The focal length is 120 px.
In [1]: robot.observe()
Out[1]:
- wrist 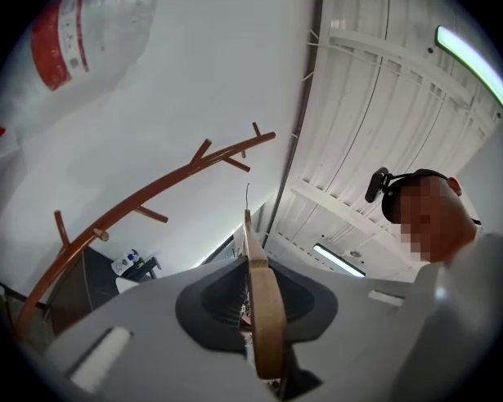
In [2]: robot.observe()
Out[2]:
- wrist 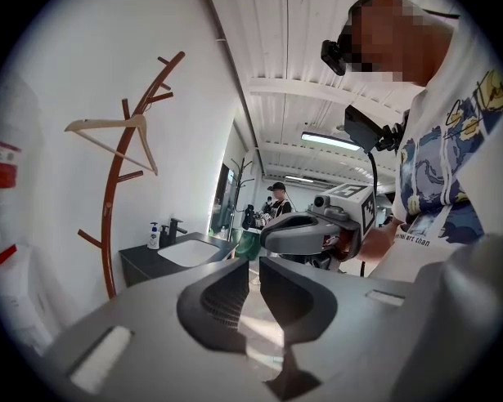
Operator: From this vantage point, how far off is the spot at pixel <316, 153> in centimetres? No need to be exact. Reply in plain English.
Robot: Roughly 274 cm.
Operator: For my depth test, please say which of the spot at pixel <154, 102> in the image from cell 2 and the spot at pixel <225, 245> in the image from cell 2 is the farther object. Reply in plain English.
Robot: The spot at pixel <225, 245> in the image from cell 2 is farther.
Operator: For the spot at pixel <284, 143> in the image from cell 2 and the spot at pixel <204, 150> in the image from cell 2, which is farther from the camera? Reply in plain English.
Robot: Looks like the spot at pixel <284, 143> in the image from cell 2.
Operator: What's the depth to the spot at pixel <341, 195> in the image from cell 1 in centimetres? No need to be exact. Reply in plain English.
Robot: That's 148 cm.
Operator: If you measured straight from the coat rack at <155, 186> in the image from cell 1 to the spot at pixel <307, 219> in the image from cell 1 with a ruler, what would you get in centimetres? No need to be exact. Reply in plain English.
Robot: approx 232 cm
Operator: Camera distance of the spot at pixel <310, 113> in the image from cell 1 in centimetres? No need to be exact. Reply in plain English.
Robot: I'd say 115 cm.
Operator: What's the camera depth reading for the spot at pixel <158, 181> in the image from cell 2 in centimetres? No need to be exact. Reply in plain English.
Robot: It's about 71 cm away.
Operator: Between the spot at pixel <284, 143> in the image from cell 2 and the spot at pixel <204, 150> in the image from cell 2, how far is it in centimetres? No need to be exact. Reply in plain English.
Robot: About 230 cm, straight-line.
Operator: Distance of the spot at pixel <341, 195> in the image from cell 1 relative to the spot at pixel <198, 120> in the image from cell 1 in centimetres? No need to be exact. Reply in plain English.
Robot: Looks like 182 cm.
